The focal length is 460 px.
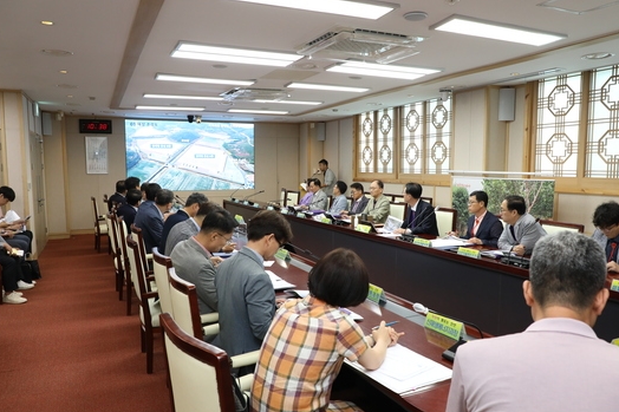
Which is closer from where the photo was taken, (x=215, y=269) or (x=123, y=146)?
(x=215, y=269)

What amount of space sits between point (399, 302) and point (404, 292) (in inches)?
68.6

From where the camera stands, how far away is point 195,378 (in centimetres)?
125

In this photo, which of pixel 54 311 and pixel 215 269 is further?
pixel 54 311

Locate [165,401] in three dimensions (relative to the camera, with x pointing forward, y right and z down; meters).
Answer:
(2.72, -0.85, 1.17)

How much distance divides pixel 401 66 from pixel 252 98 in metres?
2.57

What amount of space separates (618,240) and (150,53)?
4.24 meters

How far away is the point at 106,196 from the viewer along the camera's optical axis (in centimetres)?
1008

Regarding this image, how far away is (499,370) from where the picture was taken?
3.01 feet

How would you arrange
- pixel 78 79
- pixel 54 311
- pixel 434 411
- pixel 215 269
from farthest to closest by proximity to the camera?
pixel 78 79, pixel 54 311, pixel 215 269, pixel 434 411

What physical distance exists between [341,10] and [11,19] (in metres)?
2.38

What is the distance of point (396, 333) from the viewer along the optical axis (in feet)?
5.84

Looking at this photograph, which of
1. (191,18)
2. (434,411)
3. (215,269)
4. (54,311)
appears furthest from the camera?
(54,311)

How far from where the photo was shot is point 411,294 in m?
3.87

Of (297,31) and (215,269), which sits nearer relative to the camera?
(215,269)

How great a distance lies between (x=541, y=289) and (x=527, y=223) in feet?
9.61

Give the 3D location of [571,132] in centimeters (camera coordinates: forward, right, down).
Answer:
(555, 321, -90)

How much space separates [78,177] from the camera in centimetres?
1006

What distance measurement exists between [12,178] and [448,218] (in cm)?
593

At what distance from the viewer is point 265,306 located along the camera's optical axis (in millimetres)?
1853

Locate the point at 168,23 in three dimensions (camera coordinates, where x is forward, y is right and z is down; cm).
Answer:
(356, -107, -139)

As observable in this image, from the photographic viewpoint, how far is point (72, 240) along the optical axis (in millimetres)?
9227

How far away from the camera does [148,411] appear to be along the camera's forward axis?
103 inches
